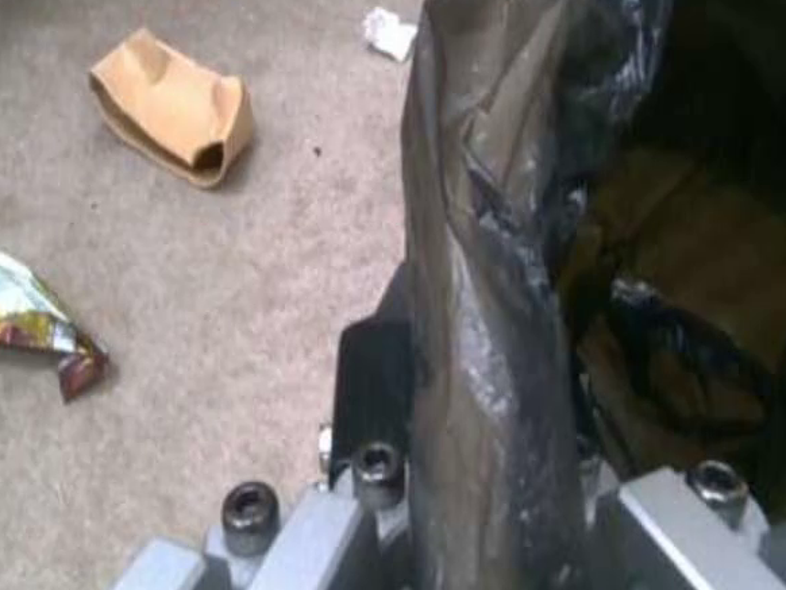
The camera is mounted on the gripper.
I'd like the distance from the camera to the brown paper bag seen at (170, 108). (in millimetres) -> About 690 millimetres.
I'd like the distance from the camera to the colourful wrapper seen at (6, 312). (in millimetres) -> About 536 millimetres.
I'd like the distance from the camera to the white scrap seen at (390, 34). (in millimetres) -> About 833 millimetres.
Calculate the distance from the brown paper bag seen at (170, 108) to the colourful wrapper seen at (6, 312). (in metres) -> Just about 0.234 metres.
